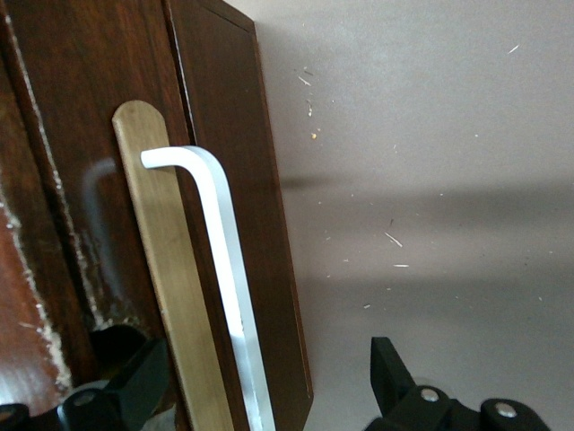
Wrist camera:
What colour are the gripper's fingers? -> The gripper's fingers are black.
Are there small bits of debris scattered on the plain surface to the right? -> Yes, small bits of debris are scattered on it.
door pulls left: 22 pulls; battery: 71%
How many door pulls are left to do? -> 22 pulls
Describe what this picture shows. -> A pale handle is fixed over a tan strip on a dark brown wooden panel, beside a plain grey surface with bits of debris, with black gripper fingers at the bottom.
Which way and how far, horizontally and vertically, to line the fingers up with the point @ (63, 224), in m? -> 0.064 metres left; 0.065 metres up
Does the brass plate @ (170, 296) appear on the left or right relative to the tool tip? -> Left
